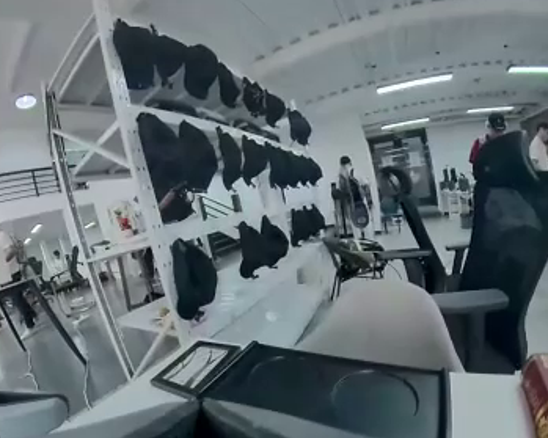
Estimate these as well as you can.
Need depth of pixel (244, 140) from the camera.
119.0 centimetres.

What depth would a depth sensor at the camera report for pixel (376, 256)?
194.8 centimetres.

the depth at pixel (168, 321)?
73.8 centimetres.

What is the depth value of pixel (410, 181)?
118.3 centimetres.

